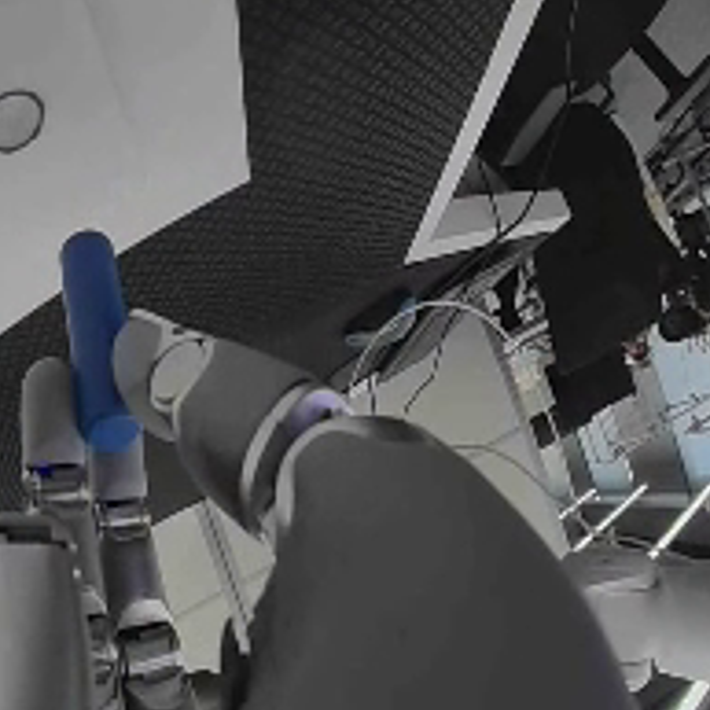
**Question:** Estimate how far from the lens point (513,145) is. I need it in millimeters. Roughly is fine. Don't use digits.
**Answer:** One thousand five millimetres.

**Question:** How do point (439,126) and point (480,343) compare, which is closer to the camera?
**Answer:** Point (439,126).

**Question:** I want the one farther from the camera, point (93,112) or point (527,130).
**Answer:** Point (527,130).

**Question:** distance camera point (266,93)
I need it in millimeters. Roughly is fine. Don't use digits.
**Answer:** Two hundred twenty-five millimetres.

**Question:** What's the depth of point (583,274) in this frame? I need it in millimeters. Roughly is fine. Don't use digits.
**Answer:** One thousand one hundred ninety-eight millimetres.

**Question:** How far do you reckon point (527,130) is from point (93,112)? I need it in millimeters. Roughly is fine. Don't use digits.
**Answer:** Nine hundred seventy-two millimetres.

